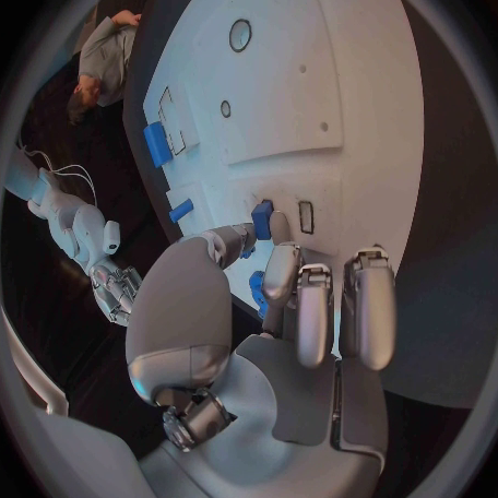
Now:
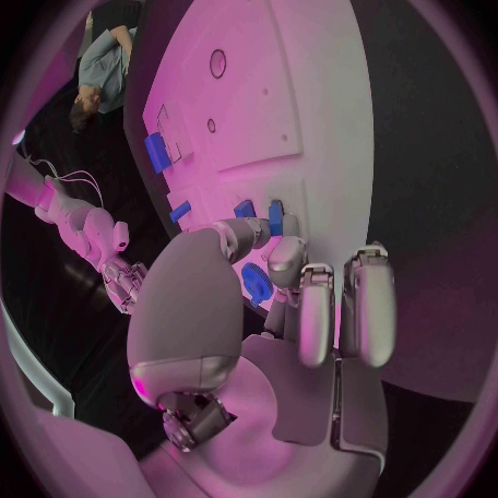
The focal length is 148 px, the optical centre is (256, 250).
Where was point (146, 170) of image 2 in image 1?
[145, 166]
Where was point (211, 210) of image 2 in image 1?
[217, 210]
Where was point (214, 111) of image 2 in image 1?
[231, 92]
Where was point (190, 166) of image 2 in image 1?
[194, 159]
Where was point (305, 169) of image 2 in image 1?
[343, 167]
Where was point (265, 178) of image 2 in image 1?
[293, 174]
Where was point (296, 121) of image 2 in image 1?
[339, 109]
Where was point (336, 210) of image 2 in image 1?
[375, 218]
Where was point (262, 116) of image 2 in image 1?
[296, 97]
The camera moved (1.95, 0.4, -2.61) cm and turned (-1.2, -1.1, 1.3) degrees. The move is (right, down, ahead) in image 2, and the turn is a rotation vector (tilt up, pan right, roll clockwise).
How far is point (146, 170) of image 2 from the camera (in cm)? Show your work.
Match in image 1: (145, 166)
Lens distortion: too large to triangulate
Depth: about 36.0 cm
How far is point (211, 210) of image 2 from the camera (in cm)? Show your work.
Match in image 1: (217, 210)
Lens distortion: too large to triangulate
Depth: about 22.8 cm
